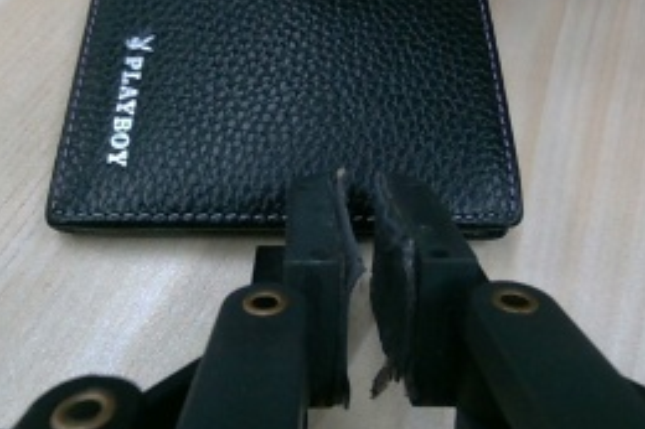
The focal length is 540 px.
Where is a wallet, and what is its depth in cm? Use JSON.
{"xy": [289, 58], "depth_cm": 11.2}
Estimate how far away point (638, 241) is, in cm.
12.5
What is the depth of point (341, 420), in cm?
10.2
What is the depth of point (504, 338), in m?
0.060
